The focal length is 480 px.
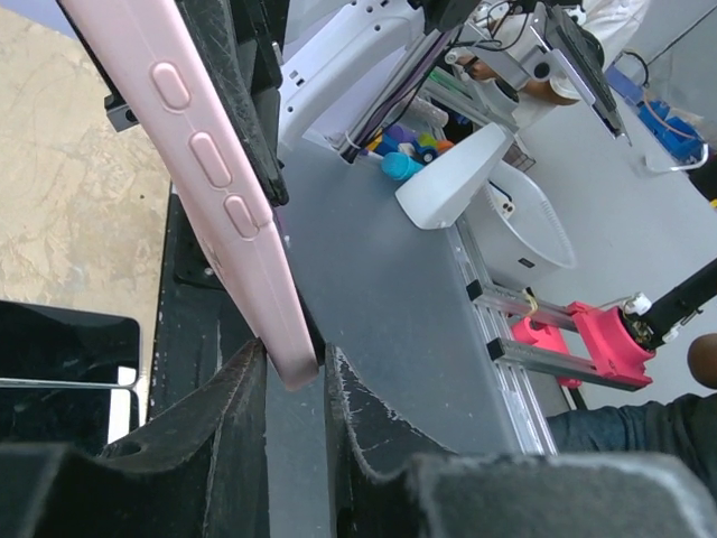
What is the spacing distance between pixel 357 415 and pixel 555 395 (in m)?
0.91

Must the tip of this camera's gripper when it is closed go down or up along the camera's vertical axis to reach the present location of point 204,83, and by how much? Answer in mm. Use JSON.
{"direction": "up", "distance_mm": 53}

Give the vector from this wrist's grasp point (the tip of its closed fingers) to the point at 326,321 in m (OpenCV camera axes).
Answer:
(-0.021, 0.039, 0.449)

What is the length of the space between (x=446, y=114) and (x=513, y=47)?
16.00 inches

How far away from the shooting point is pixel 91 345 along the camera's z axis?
1.319 ft

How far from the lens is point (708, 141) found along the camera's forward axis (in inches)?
98.73

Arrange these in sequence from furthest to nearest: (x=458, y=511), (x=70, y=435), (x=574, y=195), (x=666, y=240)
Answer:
(x=574, y=195) → (x=666, y=240) → (x=70, y=435) → (x=458, y=511)

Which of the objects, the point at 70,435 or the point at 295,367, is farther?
the point at 70,435

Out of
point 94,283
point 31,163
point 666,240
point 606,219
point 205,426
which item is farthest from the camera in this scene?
point 606,219

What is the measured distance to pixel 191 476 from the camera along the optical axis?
0.197 feet

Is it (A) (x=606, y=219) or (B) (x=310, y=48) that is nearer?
(B) (x=310, y=48)

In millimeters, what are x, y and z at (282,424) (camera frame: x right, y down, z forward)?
(-76, 155, 476)

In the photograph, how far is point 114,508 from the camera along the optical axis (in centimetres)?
4.4

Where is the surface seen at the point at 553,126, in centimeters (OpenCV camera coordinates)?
(103.8, -76.2, 265.6)

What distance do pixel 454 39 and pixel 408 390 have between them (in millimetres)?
517

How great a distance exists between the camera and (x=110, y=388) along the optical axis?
392 millimetres

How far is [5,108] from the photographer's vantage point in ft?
1.62

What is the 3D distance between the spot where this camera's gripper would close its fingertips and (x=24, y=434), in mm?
312

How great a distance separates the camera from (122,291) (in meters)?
0.46

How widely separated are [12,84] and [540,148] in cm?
259.7

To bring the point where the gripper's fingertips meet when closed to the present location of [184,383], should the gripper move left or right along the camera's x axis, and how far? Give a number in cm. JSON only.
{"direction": "left", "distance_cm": 14.4}

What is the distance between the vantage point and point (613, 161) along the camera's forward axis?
2368 mm

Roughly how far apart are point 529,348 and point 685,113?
2.48m

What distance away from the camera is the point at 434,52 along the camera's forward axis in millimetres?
735

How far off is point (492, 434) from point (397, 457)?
651 mm

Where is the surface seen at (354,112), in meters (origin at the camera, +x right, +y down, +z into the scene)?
(-0.008, -0.265, 0.822)

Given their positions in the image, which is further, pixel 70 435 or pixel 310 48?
pixel 310 48
